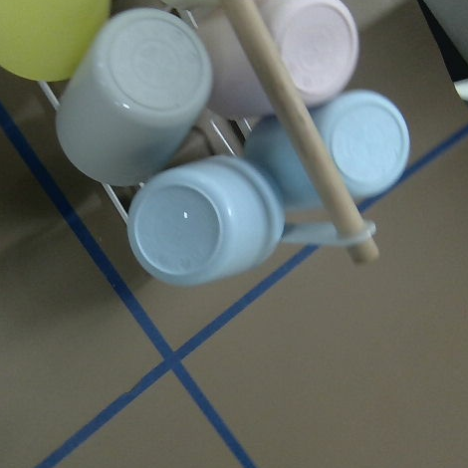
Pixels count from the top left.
[request] Quick check: the light-blue cup at (x=206, y=220) wider than 10 centimeters? Return a boolean.
[reply] False
[request] Range to the light-blue cup at (x=206, y=220)?
[reply] ~21.7 centimeters.
